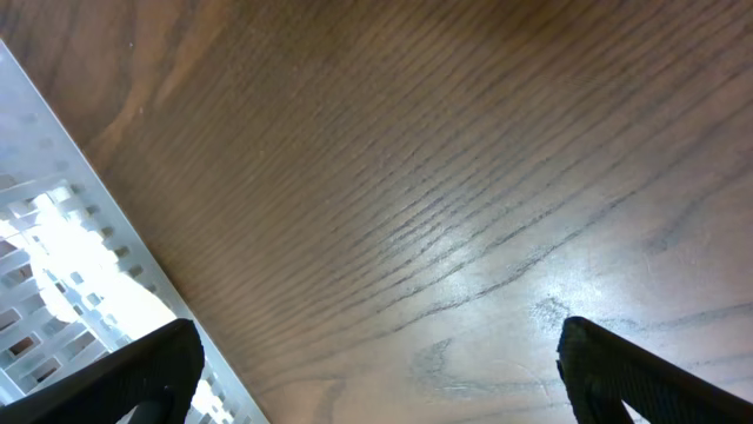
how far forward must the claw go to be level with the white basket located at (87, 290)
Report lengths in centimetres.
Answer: About 8.9 cm.
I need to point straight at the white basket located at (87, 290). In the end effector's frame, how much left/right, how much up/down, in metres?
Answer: You'd move 0.149 m to the left and 0.048 m down.
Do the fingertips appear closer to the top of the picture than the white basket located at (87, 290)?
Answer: No.
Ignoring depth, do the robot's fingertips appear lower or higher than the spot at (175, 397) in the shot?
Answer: The robot's fingertips are higher in the shot.
